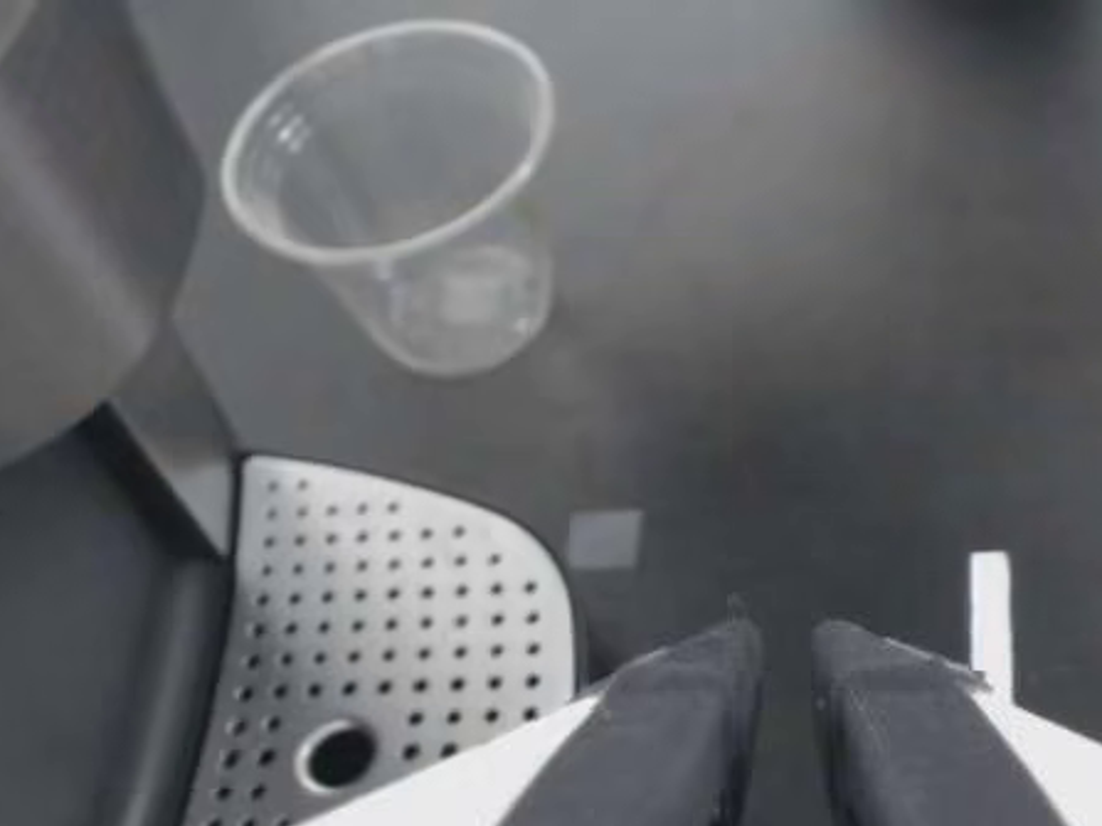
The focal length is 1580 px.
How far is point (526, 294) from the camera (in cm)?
50.7
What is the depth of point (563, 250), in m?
0.533
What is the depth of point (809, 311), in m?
0.489
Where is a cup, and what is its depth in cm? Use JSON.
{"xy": [383, 161], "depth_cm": 51.1}
